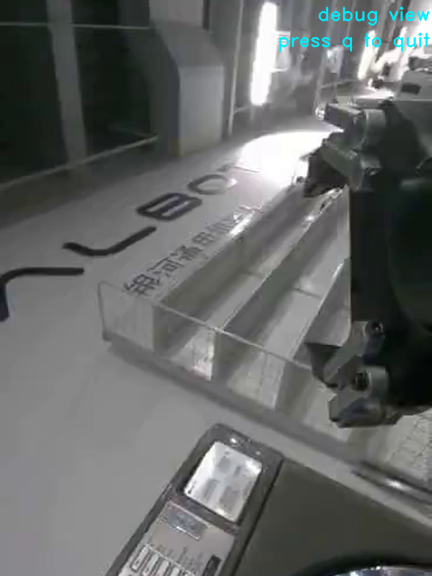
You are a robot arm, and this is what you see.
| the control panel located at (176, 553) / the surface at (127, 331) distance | 1.706 metres |
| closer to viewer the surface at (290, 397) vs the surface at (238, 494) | the surface at (238, 494) |
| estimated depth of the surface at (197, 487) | 0.597 metres |
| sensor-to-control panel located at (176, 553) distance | 0.510 metres |
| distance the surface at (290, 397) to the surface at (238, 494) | 1.271 metres |
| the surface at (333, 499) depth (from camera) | 0.609 metres |
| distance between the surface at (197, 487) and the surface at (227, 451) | 0.087 metres |
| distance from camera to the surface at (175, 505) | 0.568 metres |
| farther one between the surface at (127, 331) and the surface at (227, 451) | the surface at (127, 331) |
